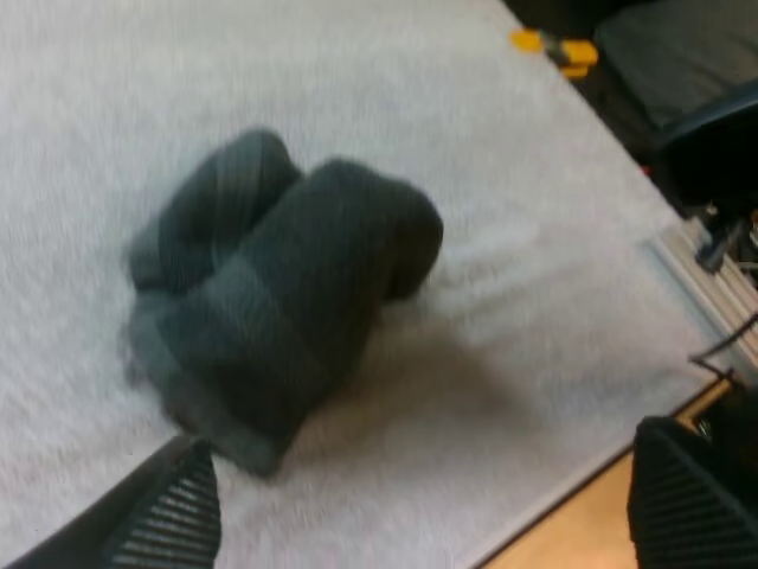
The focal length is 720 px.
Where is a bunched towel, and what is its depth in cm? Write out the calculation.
Position in the image: (278, 302)
Endpoints: (163, 407), (356, 162)
Apparent size = √((356 - 163)² + (407 - 162)²) = 312 px
Physical size ≈ 15.9 cm
Depth = focal length · physical size / apparent size = 720 · 15.9 / 312 = 36.7 cm
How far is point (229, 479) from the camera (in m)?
0.362
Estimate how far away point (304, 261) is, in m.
0.351
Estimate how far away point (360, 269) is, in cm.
36.1
